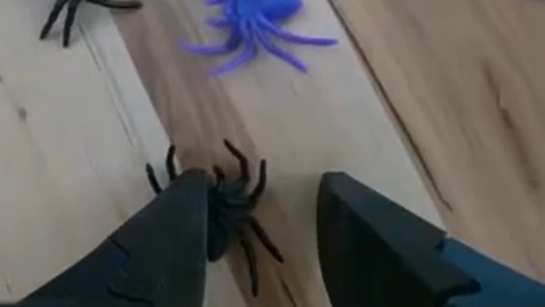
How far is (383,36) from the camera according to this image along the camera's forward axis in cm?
9.4

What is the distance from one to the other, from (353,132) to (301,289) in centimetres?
3.0

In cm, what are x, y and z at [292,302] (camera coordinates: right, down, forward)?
(0.3, 2.7, 10.0)

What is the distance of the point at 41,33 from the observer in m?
0.100

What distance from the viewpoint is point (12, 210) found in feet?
0.344

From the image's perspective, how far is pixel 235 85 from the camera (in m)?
0.097

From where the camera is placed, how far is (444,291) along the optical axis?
2.54 inches

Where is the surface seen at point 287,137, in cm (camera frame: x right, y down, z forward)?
(0.2, -0.3, 9.7)

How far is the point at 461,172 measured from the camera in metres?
0.095

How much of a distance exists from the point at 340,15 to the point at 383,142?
0.078 feet

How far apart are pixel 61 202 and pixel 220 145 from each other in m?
0.035

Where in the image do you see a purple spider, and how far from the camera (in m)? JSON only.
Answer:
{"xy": [252, 5], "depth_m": 0.095}

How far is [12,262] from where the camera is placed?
10.6 centimetres

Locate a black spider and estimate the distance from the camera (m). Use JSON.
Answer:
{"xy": [225, 208], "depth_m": 0.099}

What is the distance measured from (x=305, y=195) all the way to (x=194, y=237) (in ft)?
0.082

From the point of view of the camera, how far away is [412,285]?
0.224 ft
